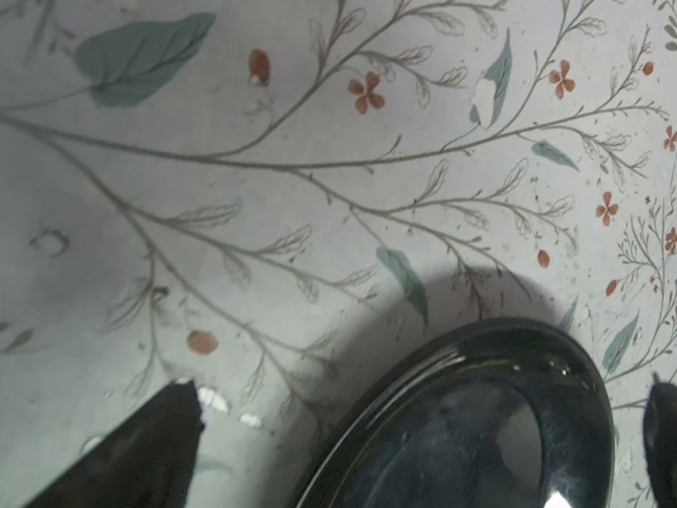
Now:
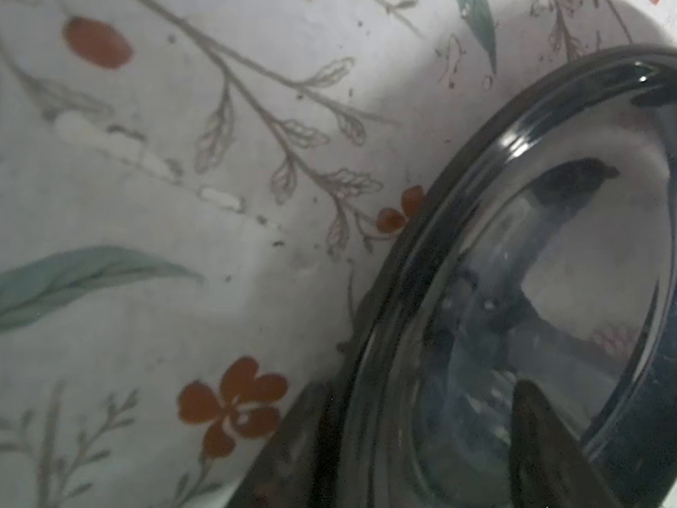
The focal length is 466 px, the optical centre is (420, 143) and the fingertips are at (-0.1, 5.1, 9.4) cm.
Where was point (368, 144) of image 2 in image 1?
[340, 380]
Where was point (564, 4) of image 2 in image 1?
[477, 279]
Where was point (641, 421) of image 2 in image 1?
out of view
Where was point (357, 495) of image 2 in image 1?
out of view
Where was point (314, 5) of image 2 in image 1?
[316, 305]
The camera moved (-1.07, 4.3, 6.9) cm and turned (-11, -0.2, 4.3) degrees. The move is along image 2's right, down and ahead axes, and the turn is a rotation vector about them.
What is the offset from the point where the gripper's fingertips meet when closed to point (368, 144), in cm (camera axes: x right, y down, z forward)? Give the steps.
Same point in image 1: (340, 380)
Lens distortion: small, but non-square pixels can throw off triangulation
Depth ≈ 9.1 cm
Right of the camera = (x - centre x) * depth / focal length = (368 - 420) * 9.1 / 466 = -1.0 cm
Down from the camera = (y - centre y) * depth / focal length = (144 - 143) * 9.1 / 466 = 0.0 cm
From the fingertips = (right, down, depth) - fingertips = (-1.0, 0.0, 9.1) - (-0.1, 5.1, 9.4) = (-0.9, -5.1, -0.3) cm
Would closing now pinch that exact spot? no
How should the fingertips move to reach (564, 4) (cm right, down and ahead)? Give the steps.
Same point in image 1: (477, 279)
Lens distortion: small, but non-square pixels can throw off triangulation
Depth ≈ 11.1 cm
Right of the camera ≈ 3.5 cm
Down from the camera ≈ -3.1 cm
From the fingertips = (right, down, depth) - fingertips = (3.5, -3.1, 11.1) - (-0.1, 5.1, 9.4) = (3.6, -8.2, 1.7) cm
Would closing now pinch that exact spot? no
